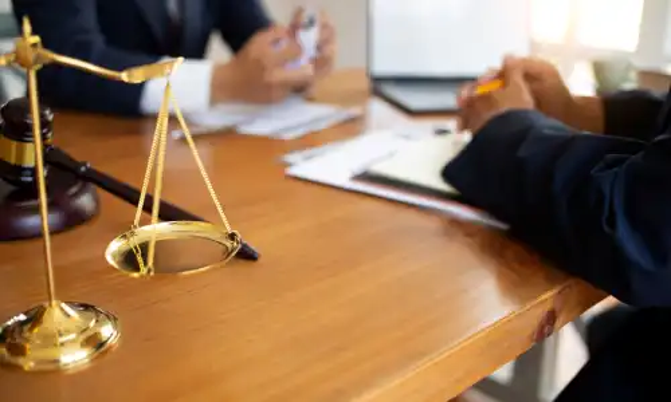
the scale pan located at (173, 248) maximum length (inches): 4.4
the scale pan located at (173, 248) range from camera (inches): 37.8
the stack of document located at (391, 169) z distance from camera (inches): 47.8
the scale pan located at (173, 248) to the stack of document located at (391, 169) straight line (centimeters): 32.7
